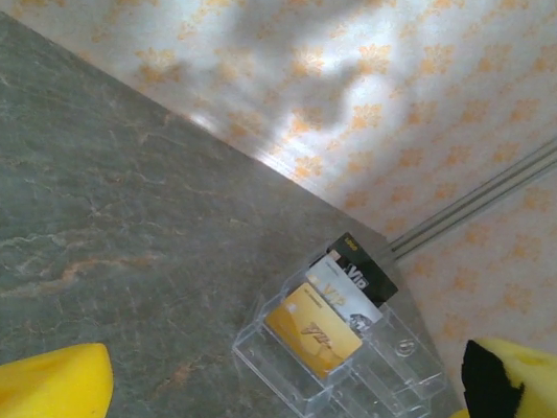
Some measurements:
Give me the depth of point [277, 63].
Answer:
around 532 millimetres
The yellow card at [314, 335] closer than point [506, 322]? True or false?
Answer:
true
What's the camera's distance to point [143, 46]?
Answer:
around 480 millimetres
